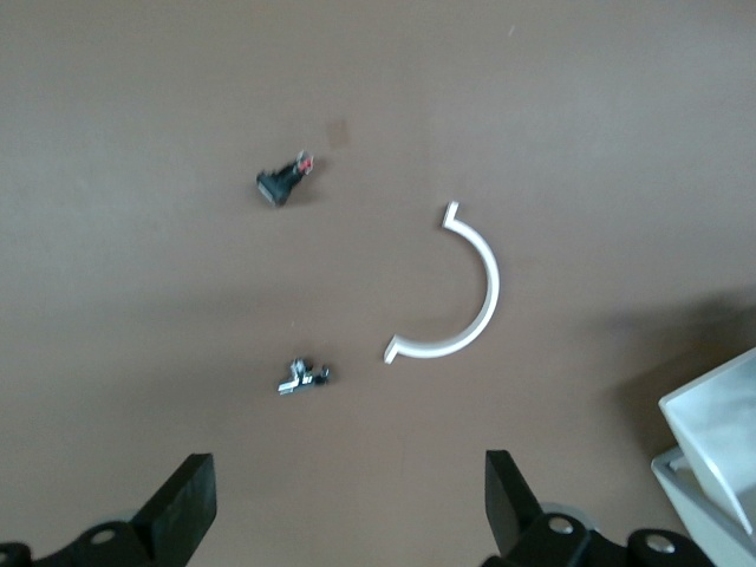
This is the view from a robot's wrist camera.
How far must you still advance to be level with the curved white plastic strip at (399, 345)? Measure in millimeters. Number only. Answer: 370
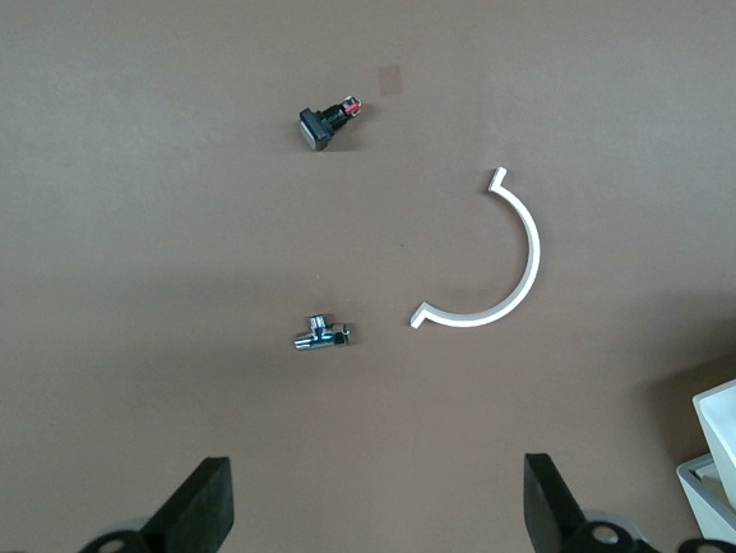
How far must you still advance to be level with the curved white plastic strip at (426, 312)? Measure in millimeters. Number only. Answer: 381
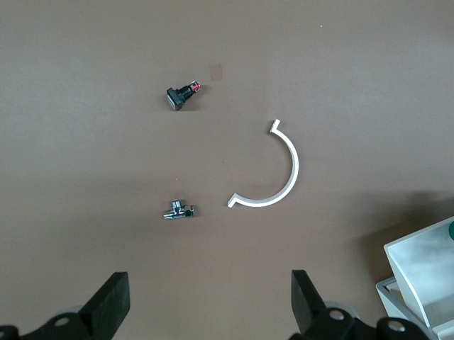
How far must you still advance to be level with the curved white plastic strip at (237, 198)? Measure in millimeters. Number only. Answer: 384
